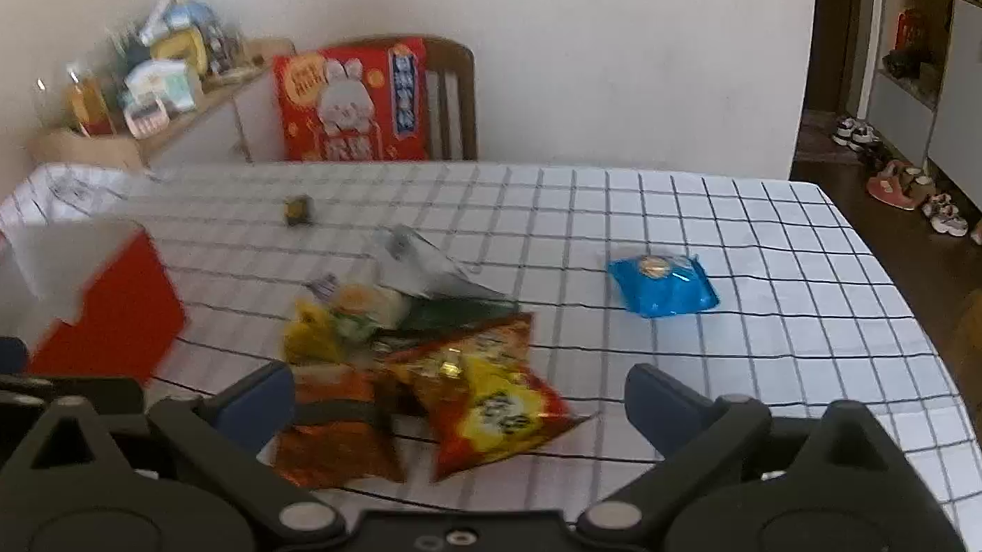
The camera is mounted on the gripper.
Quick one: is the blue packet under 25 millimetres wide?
No.
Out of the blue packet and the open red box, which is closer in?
The open red box.
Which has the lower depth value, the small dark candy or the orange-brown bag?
The orange-brown bag.
